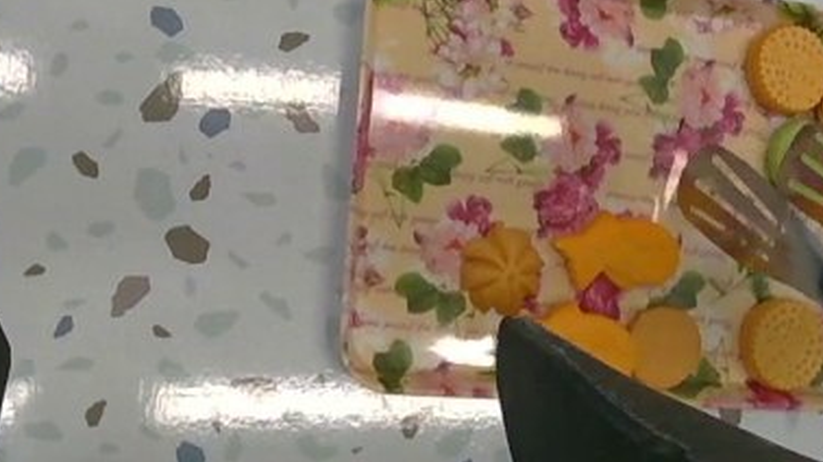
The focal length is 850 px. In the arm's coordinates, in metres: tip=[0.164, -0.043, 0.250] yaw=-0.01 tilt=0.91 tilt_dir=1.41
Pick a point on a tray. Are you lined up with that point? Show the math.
Tray: pixel (545, 92)
Spot straight below the gripper: (165, 271)
Offset right in the picture: about 0.186 m
Offset up in the picture: about 0.088 m
Picture right, in the arm's axes = (cos(yaw), sin(yaw)) = (cos(-0.01), sin(-0.01)) = (1.000, -0.010)
Picture up, in the arm's axes = (-sin(yaw), cos(yaw)) = (0.010, 1.000)
Move = offset right * picture right + offset up * picture up = 0.186 * (1.000, -0.010) + 0.088 * (0.010, 1.000) = (0.187, 0.086) m
New position = tip + move = (0.164, -0.043) + (0.187, 0.086) = (0.351, 0.043) m
Length of the move = sqrt(0.187^2 + 0.086^2) = 0.206 m
Lined up (within 0.02 m)? 0.206 >= 0.02, so no
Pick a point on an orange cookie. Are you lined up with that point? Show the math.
Orange cookie: pixel (787, 64)
Spot straight below the gripper: (165, 271)
Offset right in the picture: about 0.322 m
Offset up in the picture: about 0.107 m
Picture right, in the arm's axes = (cos(yaw), sin(yaw)) = (cos(-0.01), sin(-0.01)) = (1.000, -0.010)
Picture up, in the arm's axes = (-sin(yaw), cos(yaw)) = (0.010, 1.000)
Move = offset right * picture right + offset up * picture up = 0.322 * (1.000, -0.010) + 0.107 * (0.010, 1.000) = (0.323, 0.104) m
New position = tip + move = (0.164, -0.043) + (0.323, 0.104) = (0.487, 0.061) m
Length of the move = sqrt(0.323^2 + 0.104^2) = 0.339 m
Lined up (within 0.02 m)? 0.339 >= 0.02, so no
